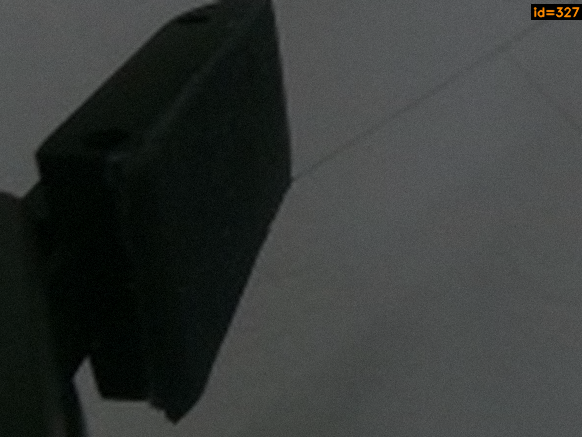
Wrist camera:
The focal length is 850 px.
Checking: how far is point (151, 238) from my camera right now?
82 mm
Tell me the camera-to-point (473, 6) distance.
175 mm
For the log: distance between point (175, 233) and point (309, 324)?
69 mm
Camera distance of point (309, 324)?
151 mm
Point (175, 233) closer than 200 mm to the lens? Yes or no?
yes
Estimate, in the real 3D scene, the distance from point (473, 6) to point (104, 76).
75 mm
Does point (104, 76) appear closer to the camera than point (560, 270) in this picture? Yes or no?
no
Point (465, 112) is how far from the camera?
165 mm
